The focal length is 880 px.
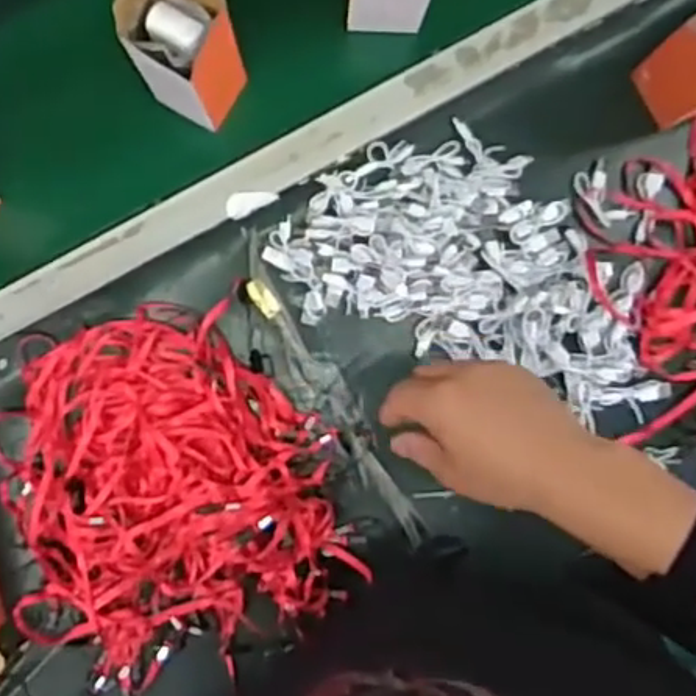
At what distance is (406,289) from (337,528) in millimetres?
214

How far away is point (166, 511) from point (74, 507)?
78 millimetres

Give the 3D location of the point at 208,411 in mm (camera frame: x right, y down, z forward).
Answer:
(-120, 53, 753)

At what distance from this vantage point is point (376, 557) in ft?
2.536

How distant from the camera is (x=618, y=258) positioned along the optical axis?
775 millimetres

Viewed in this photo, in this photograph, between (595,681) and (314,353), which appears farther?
(314,353)

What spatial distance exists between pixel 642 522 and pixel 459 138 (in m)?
0.393

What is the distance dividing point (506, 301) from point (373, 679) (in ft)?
1.295

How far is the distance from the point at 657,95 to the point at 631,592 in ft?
1.293

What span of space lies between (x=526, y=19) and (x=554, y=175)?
0.140m

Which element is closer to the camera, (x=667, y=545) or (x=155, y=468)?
(x=667, y=545)

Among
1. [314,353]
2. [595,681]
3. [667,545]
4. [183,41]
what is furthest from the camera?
[314,353]

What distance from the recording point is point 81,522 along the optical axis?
0.737m

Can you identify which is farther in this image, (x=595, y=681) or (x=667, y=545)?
(x=595, y=681)

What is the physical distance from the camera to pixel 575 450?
0.526 meters

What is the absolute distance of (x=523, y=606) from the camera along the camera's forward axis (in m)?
0.737

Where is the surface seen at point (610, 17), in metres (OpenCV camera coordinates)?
(0.232, -0.293, 0.783)

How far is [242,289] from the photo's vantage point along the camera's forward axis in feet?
2.533

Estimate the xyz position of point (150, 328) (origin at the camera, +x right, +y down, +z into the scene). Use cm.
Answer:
(-17.3, -1.7, 76.2)

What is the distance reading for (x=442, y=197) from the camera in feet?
2.502

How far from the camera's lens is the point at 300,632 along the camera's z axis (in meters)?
0.769

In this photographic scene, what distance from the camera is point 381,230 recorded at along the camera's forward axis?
760 mm

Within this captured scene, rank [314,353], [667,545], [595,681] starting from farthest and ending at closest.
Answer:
1. [314,353]
2. [595,681]
3. [667,545]
